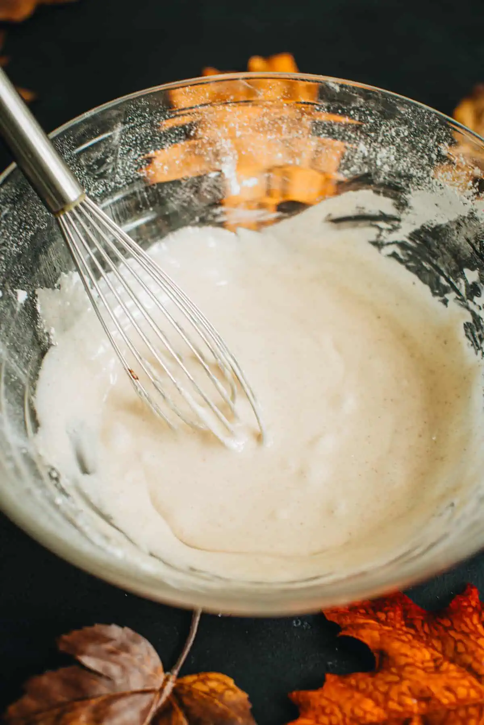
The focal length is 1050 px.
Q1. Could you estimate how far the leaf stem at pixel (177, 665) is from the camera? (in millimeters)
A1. about 435 millimeters

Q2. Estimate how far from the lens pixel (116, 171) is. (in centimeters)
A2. about 50.7 centimeters

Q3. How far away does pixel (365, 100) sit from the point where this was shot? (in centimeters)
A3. about 49.3 centimeters

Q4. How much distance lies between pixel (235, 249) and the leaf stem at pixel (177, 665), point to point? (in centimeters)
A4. about 21.6 centimeters

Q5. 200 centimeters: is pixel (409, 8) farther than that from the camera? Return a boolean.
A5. false

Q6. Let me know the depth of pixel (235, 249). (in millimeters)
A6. about 544 millimeters

